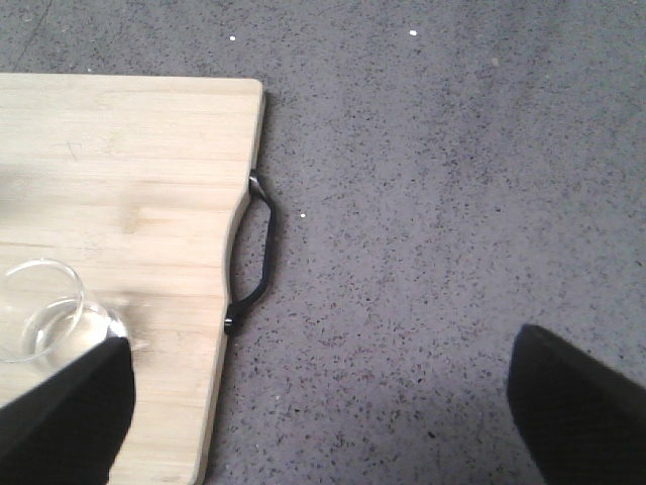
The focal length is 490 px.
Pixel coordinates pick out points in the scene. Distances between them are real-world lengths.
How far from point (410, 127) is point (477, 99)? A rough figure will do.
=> 59 millimetres.
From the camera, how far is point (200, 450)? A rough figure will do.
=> 243 millimetres.
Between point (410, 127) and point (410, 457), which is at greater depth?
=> Point (410, 127).
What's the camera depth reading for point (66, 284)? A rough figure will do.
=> 290 millimetres.
